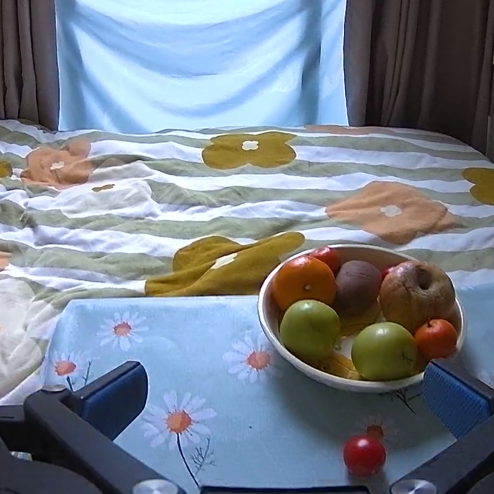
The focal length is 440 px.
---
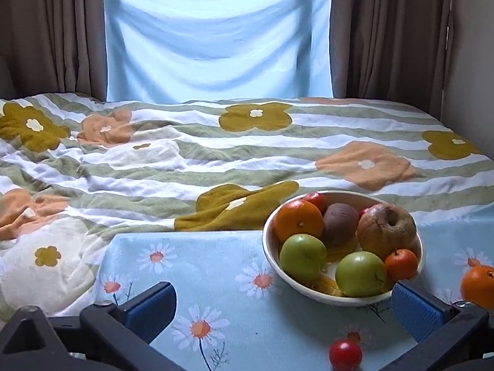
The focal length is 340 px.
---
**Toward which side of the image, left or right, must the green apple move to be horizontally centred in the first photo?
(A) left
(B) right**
A

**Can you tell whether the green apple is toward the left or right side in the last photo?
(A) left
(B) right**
B

